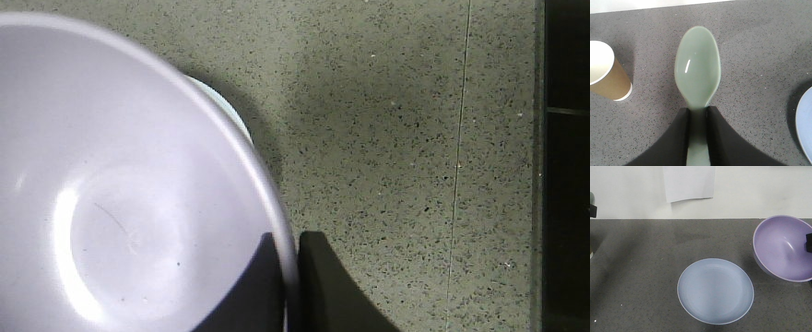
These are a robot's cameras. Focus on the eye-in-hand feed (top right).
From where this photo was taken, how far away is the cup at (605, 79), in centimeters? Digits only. 29.0
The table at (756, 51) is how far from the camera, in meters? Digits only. 0.444
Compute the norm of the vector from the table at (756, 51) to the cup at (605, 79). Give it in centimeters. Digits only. 34.9
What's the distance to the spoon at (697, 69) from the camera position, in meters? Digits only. 0.131
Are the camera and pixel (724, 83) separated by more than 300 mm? yes
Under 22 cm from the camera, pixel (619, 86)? no
